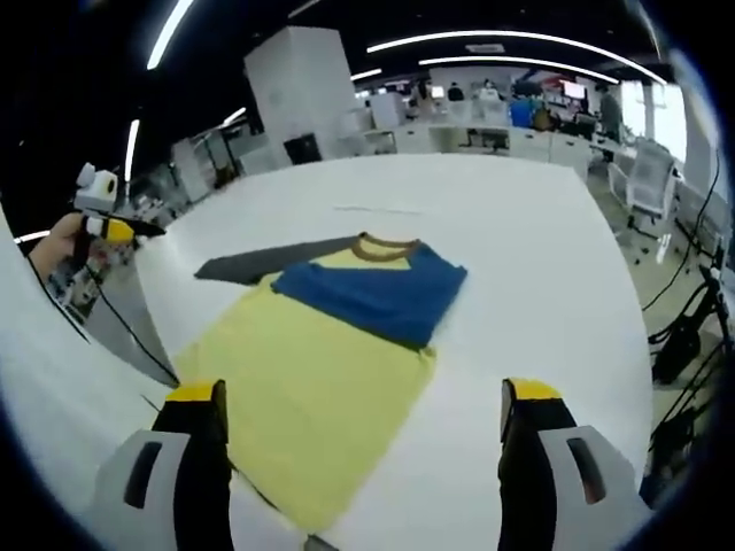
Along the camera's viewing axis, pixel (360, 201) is 66.5 centimeters out.
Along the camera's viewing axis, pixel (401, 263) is 40.1 centimeters out.
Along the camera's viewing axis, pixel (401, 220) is 52.1 centimeters out.
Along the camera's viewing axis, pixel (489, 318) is 27.6 centimeters out.
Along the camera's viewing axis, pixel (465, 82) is 417.2 centimeters out.
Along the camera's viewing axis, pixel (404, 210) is 55.8 centimeters out.
